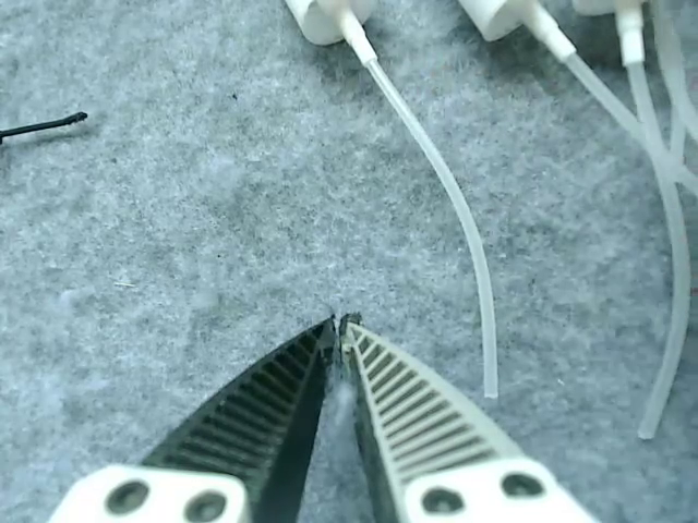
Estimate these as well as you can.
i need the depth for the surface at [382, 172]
13.8 cm
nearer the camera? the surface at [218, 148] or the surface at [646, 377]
the surface at [646, 377]
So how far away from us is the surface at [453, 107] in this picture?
13.5 cm
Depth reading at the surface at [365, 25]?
14.1 cm
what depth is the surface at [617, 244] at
12.6 cm
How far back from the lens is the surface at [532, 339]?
12.8 cm
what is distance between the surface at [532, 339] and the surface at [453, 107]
6.6 cm
